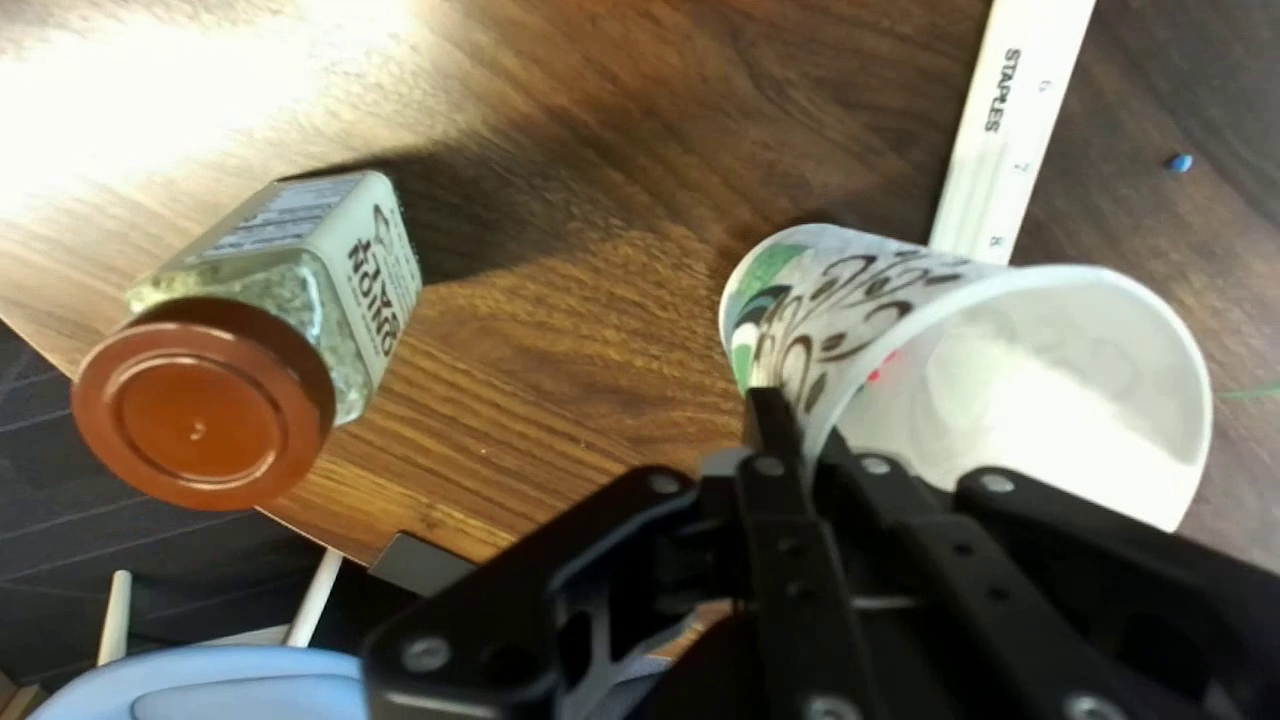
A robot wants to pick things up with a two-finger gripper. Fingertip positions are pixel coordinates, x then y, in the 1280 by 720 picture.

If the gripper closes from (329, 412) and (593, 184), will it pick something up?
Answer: No

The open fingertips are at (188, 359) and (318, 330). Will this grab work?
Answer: No

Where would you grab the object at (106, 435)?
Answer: [[181, 191], [327, 475]]

